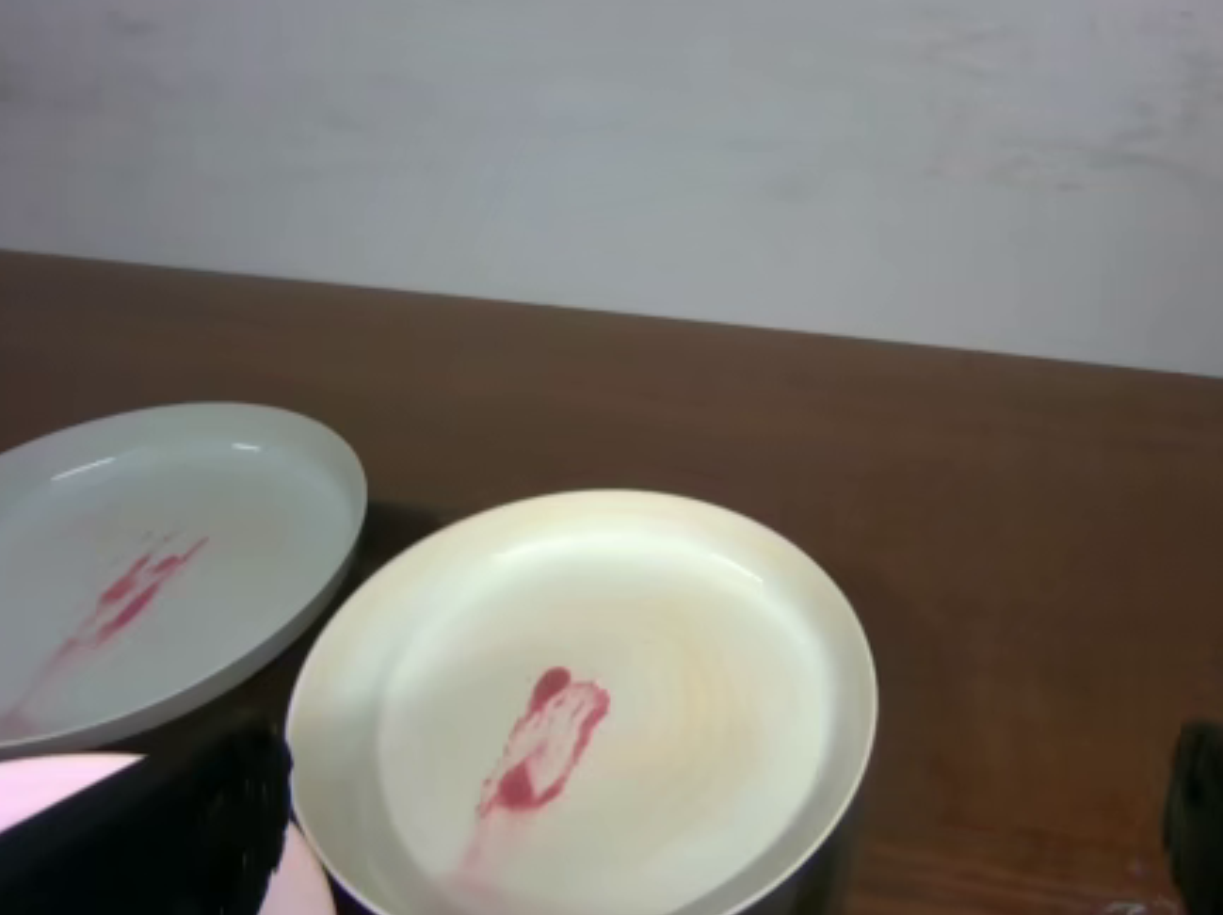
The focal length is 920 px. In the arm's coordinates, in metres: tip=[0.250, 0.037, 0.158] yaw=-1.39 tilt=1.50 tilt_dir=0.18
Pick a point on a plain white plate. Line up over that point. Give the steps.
Plain white plate: pixel (588, 701)
Where the gripper would land: below the picture
Offset right in the picture: about -0.042 m
Offset up in the picture: about 0.162 m
Picture right, in the arm's axes = (cos(yaw), sin(yaw)) = (cos(-1.39), sin(-1.39)) = (0.180, -0.984)
Picture up, in the arm's axes = (-sin(yaw), cos(yaw)) = (0.984, 0.180)
Move = offset right * picture right + offset up * picture up = -0.042 * (0.180, -0.984) + 0.162 * (0.984, 0.180) = (0.152, 0.070) m
Goal = tip + move = (0.250, 0.037) + (0.152, 0.070) = (0.402, 0.107) m
Length of the move = sqrt(0.152^2 + 0.070^2) = 0.167 m
Lined up to begin with (within 0.02 m)? 0.167 >= 0.02, so no
